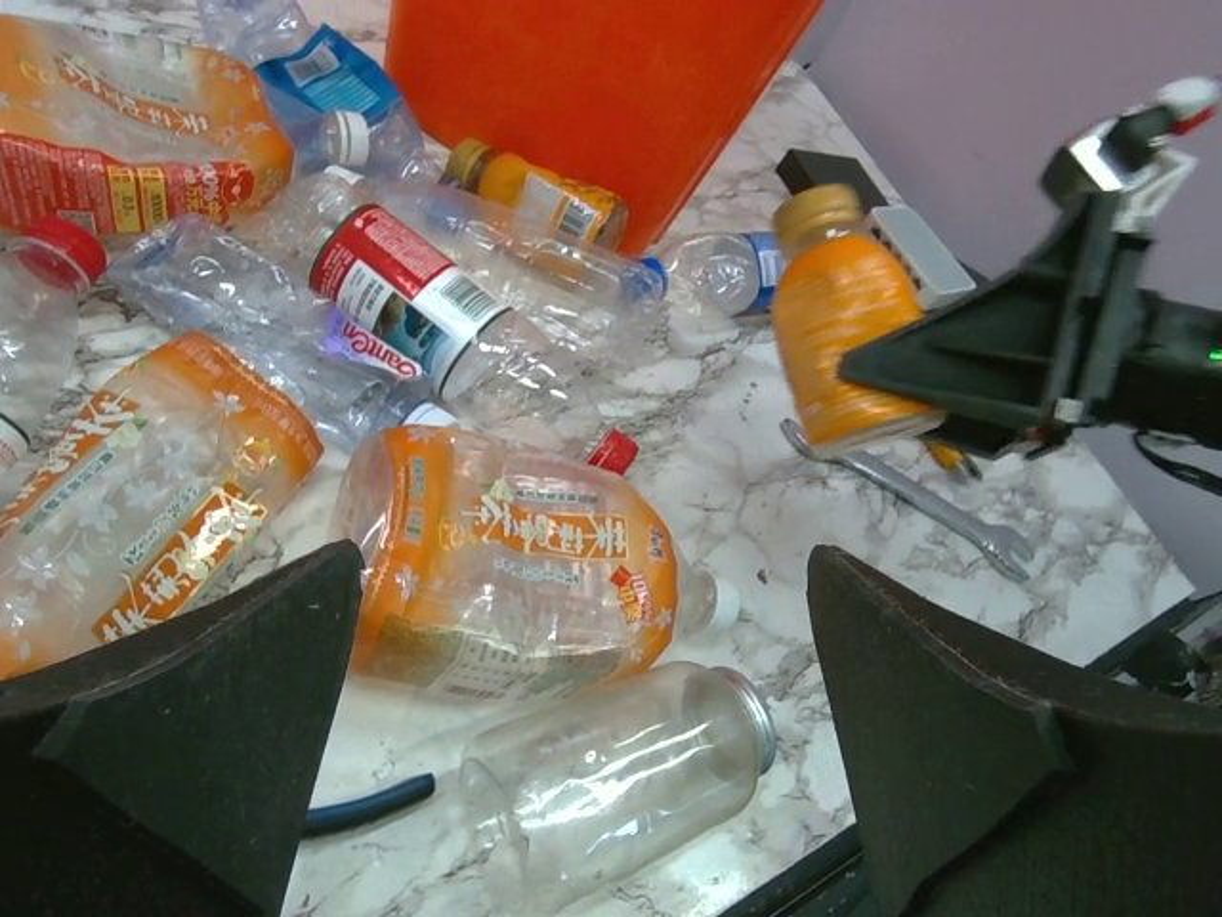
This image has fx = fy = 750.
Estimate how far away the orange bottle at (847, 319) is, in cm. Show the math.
Actual span: about 12.2 cm
Endpoints: (814, 187), (877, 439)
Apparent span = sqrt((877 - 814)^2 + (439 - 187)^2) = 260 px
Distance from the camera = focal length * actual span / apparent span = 750 * 12.2 / 260 = 35.2 cm
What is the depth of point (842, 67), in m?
0.900
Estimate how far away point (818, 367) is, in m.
0.330
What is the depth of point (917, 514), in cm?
54.8
